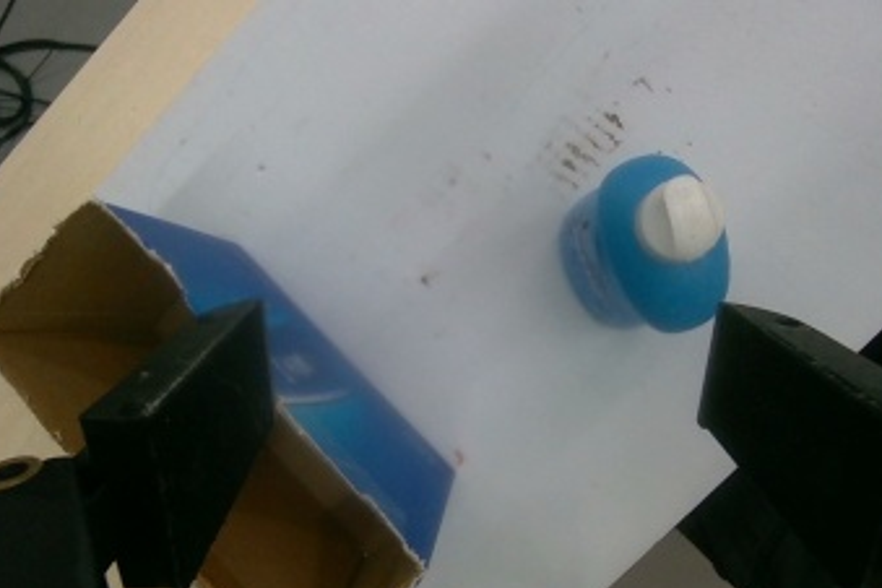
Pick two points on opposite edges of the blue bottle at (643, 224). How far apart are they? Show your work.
Physical size ≈ 7.4 cm
Edge pixels: (643, 157), (643, 321)
Apparent size = 321 − 157 = 164 px
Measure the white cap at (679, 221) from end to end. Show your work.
Physical size ≈ 3.1 cm
Edge pixels: (656, 190), (703, 253)
Apparent size = √((703 − 656)² + (253 − 190)²) = 79 px
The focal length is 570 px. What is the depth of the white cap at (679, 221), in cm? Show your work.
Distance from the camera = focal length × physical size / apparent size = 570 × 3.1 / 79 = 22.4 cm
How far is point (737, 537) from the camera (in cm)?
51.3
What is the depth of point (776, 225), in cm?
39.9
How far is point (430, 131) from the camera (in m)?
0.425
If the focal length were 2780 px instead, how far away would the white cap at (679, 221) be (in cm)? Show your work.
Distance from the camera = focal length × physical size / apparent size = 2780 × 3.1 / 79 = 109.1 cm
